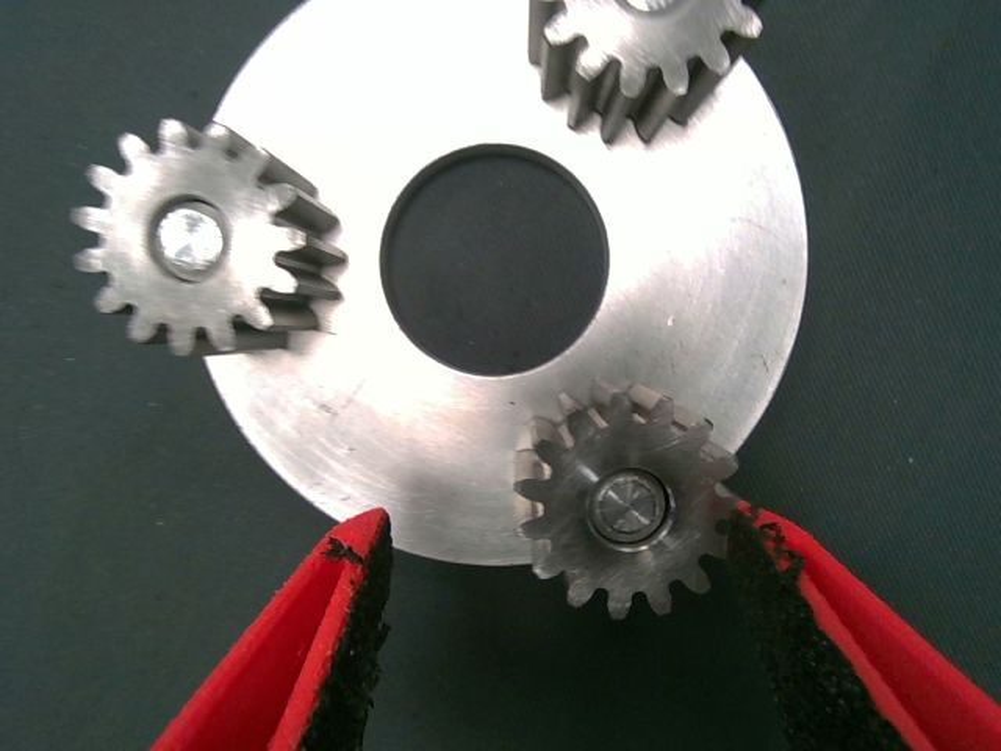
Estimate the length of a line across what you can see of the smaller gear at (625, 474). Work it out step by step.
Real size ≈ 3.9 cm
Edges: (620, 617), (629, 390)
Apparent size = √((629 - 620)² + (617 - 390)²) = 227 px
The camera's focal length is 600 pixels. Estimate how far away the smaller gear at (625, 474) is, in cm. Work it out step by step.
Distance from the camera = focal length × real size / apparent size = 600 × 3.9 / 227 = 10.3 cm
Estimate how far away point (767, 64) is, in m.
0.13
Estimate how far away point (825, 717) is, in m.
0.07
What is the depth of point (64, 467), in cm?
14.1
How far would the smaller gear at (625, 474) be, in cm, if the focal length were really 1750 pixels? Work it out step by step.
Distance from the camera = focal length × real size / apparent size = 1750 × 3.9 / 227 = 30.1 cm
